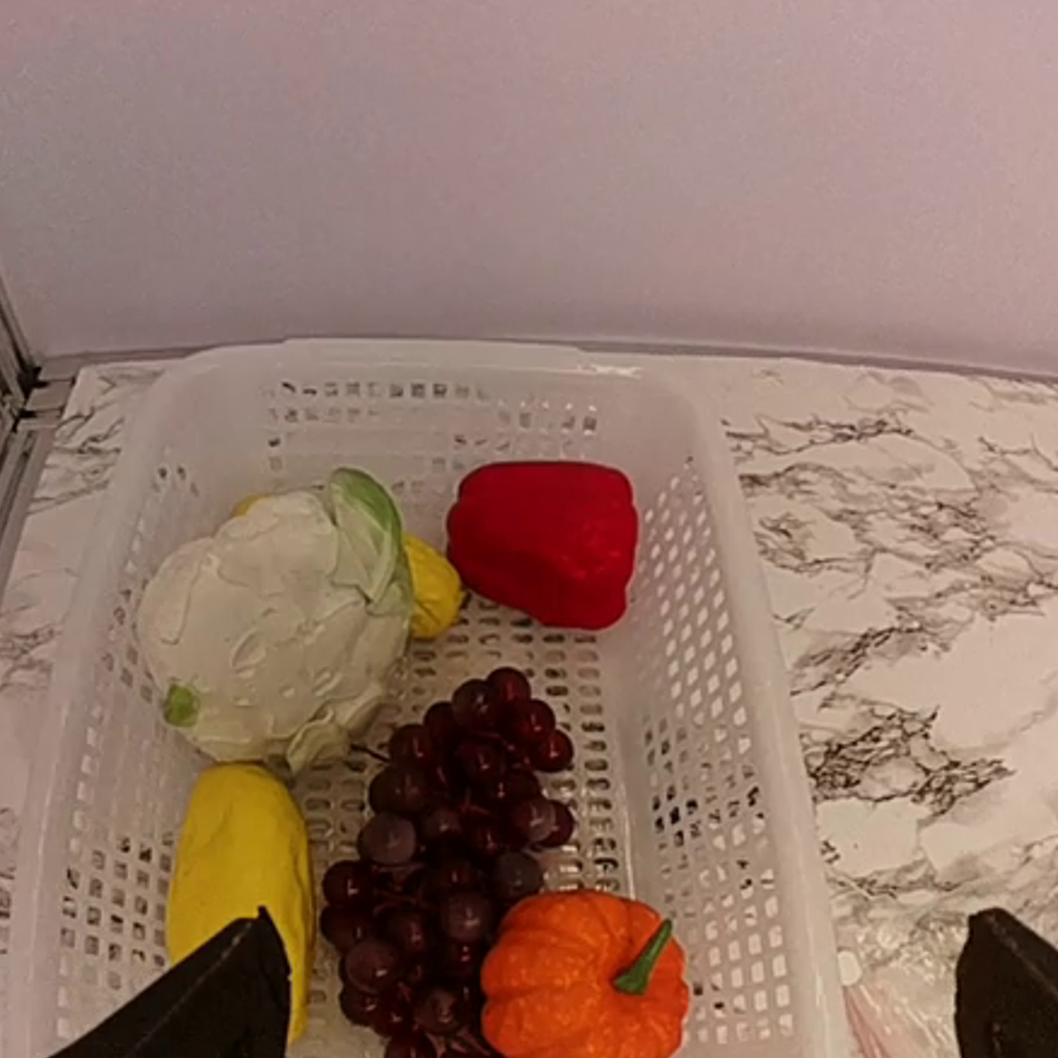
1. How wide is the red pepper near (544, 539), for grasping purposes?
Approx. 8.9 cm
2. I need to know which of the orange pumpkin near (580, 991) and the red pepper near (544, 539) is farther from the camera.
The red pepper
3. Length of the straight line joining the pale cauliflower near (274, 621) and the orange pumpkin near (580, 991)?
Approx. 16.8 cm
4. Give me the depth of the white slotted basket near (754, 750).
Approx. 28.3 cm
